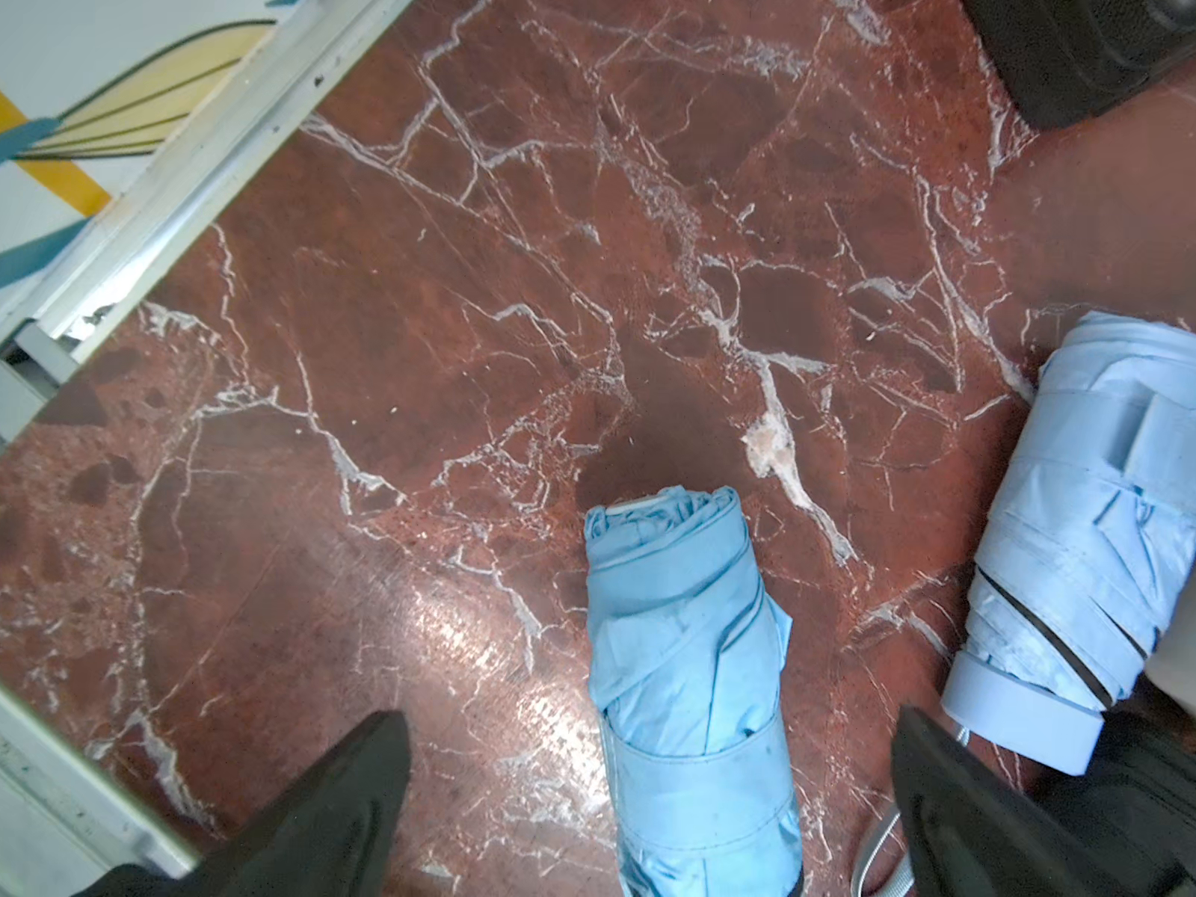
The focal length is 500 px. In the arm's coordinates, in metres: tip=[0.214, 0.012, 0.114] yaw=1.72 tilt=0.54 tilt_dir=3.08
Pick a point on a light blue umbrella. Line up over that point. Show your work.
Light blue umbrella: at (687, 627)
Spot straight below the gripper: (621, 634)
Offset right in the image ≈ 0.019 m
Offset up in the image ≈ 0.003 m
Image right, in the arm's axes = (cos(yaw), sin(yaw)) = (cos(1.72), sin(1.72)) = (-0.149, 0.989)
Image up, in the arm's axes = (-sin(yaw), cos(yaw)) = (-0.989, -0.149)
Move = offset right · image right + offset up · image up = 0.019 · (-0.149, 0.989) + 0.003 · (-0.989, -0.149) = (-0.006, 0.018) m
Target = tip + move = (0.214, 0.012) + (-0.006, 0.018) = (0.208, 0.030) m
Distance to move = √((-0.006)² + 0.018²) = 0.019 m
Lined up already (within 0.02 m)? 0.019 < 0.02, so yes
